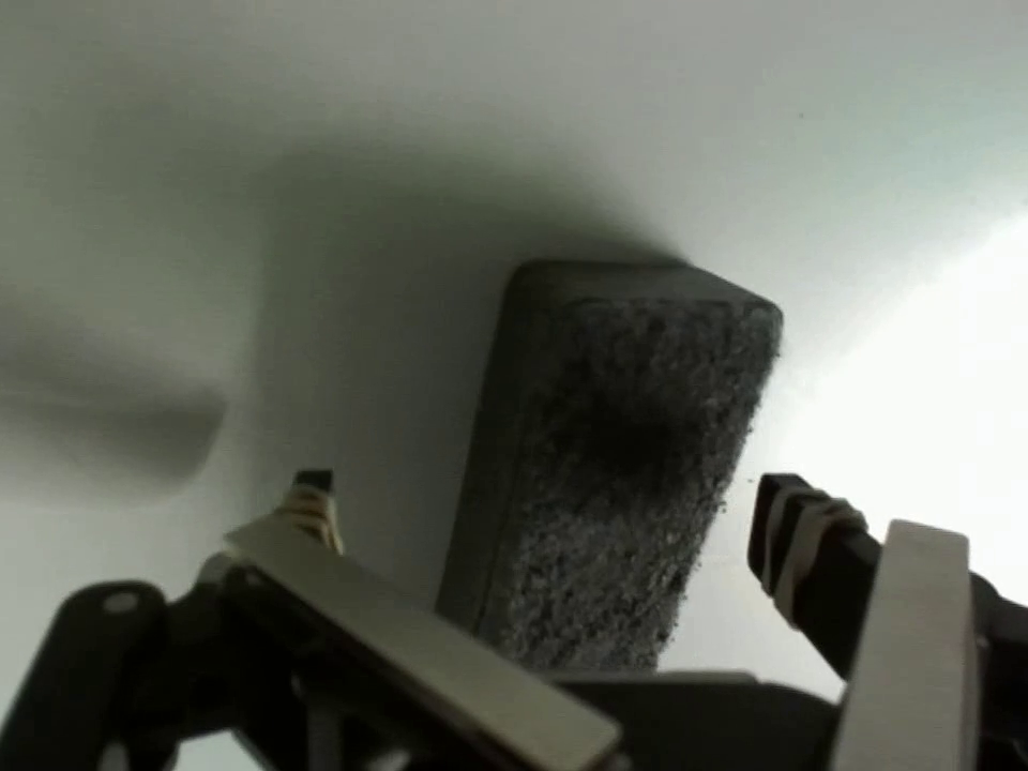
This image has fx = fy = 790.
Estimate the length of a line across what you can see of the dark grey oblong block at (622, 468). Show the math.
Physical size: about 5.4 cm
Edge pixels: (473, 433), (723, 493)
Apparent size = sqrt((723 - 473)^2 + (493 - 433)^2) = 257 px
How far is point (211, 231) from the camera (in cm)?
13.9
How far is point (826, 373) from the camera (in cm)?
19.6
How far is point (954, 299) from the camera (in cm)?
19.7
